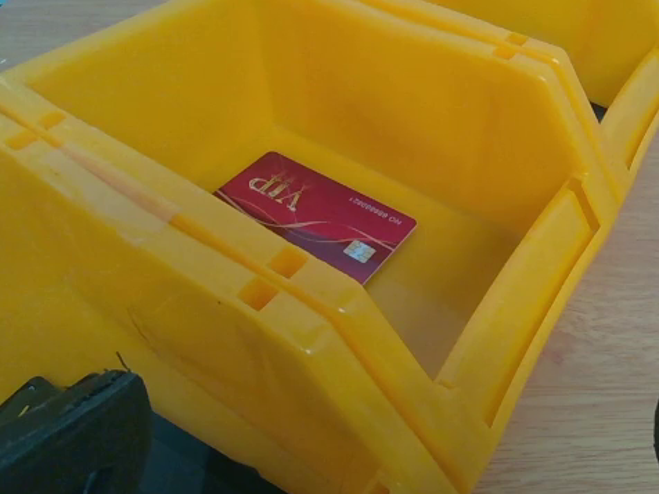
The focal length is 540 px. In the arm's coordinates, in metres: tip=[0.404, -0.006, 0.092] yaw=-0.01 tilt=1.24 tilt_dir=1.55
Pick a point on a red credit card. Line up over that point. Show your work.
Red credit card: pixel (319, 217)
Spot straight below the gripper: (396, 476)
Offset right in the image ≈ -0.034 m
Offset up in the image ≈ 0.117 m
Image right, in the arm's axes = (cos(yaw), sin(yaw)) = (cos(-0.01), sin(-0.01)) = (1.000, -0.010)
Image up, in the arm's axes = (-sin(yaw), cos(yaw)) = (0.010, 1.000)
Move = offset right × image right + offset up × image up = -0.034 × (1.000, -0.010) + 0.117 × (0.010, 1.000) = (-0.033, 0.117) m
Goal = tip + move = (0.404, -0.006) + (-0.033, 0.117) = (0.371, 0.111) m
Distance to move = √((-0.033)² + 0.117²) = 0.122 m
Lined up before moving (within 0.02 m)? 0.122 ≥ 0.02, so no
